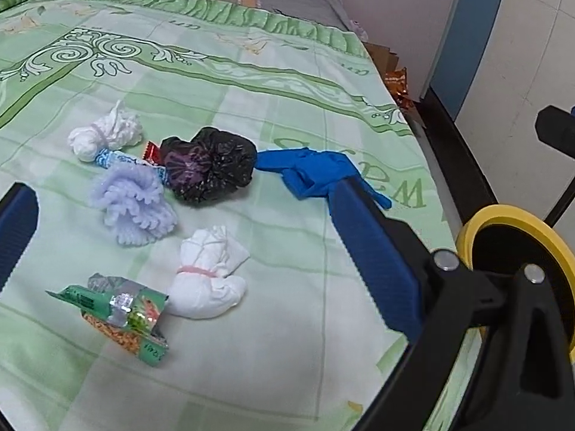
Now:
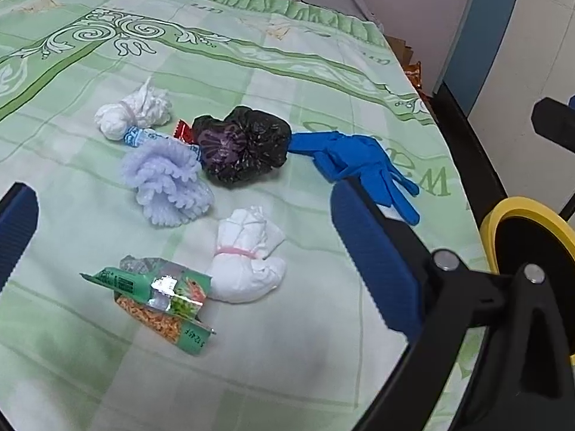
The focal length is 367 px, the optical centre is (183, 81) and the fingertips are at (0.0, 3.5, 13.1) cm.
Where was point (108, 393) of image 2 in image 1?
[76, 401]
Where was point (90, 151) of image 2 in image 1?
[63, 172]
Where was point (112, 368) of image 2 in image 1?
[79, 378]
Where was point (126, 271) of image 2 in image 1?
[89, 289]
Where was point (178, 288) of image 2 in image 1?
[134, 306]
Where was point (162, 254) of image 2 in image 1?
[127, 273]
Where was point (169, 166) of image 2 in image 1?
[133, 189]
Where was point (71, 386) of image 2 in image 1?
[42, 394]
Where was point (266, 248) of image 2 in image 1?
[227, 267]
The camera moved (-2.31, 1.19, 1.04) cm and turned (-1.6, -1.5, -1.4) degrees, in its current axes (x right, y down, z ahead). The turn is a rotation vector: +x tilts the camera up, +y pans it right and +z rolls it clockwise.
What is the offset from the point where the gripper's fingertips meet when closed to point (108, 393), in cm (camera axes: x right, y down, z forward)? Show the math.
Match in image 1: (76, 401)
Lens distortion: too large to triangulate
Depth by eye ≈ 14.5 cm
Right of the camera ≈ -4.2 cm
Down from the camera ≈ 17.3 cm
Offset = (right, down, depth) - fingertips = (-4.2, 17.3, 14.5) - (0.0, 3.5, 13.1) = (-4.2, 13.8, 1.4) cm
Would the fingertips close on that exact spot? no
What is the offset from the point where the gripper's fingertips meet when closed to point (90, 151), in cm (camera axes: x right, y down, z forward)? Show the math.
Match in image 1: (63, 172)
Lens distortion: too large to triangulate
Depth by eye ≈ 34.0 cm
Right of the camera ≈ -9.0 cm
Down from the camera ≈ 6.7 cm
Offset = (right, down, depth) - fingertips = (-9.0, 6.7, 34.0) - (0.0, 3.5, 13.1) = (-9.0, 3.2, 20.9) cm
Would the fingertips close on that exact spot? no
